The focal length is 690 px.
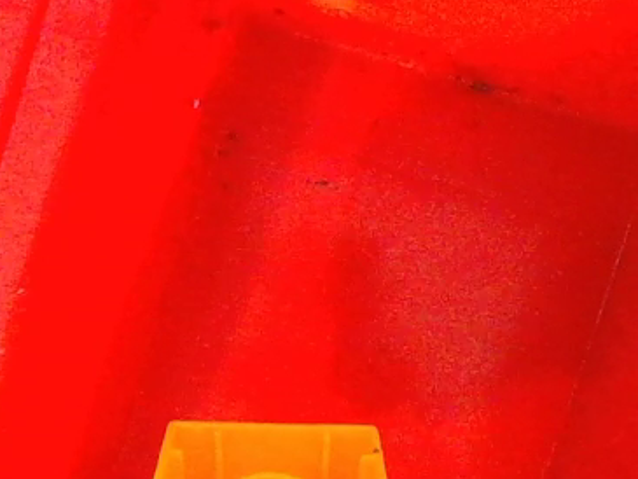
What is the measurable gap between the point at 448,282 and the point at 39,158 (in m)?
0.103

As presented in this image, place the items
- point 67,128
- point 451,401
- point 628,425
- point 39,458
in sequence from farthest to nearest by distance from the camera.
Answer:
1. point 451,401
2. point 628,425
3. point 39,458
4. point 67,128

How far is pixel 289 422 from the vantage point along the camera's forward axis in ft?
0.534

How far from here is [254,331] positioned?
0.164 metres

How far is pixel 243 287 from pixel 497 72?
2.96 inches

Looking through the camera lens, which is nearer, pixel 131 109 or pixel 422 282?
pixel 131 109

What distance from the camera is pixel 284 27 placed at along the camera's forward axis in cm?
16.4

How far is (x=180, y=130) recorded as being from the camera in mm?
137

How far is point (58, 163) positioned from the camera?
89mm

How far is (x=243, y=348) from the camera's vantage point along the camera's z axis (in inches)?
6.43

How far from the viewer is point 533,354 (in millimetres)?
163

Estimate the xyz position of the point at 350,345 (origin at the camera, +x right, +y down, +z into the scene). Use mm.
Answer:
(7, 25, 163)

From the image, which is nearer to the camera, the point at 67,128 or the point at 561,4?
the point at 67,128

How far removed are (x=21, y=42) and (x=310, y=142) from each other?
8.5 cm

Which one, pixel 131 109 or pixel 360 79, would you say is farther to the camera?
pixel 360 79

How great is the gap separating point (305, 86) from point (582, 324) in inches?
3.37

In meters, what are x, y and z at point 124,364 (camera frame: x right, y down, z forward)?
(-0.043, 0.028, 0.147)

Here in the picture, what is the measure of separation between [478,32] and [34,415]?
10.8 cm

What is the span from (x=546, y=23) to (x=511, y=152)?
44 millimetres

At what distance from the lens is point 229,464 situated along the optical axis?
8.4 cm

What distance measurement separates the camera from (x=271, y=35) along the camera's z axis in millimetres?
166

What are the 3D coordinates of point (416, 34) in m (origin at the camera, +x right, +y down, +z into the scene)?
(0.020, -0.043, 0.149)

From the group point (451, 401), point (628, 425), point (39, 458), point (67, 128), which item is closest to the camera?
point (67, 128)
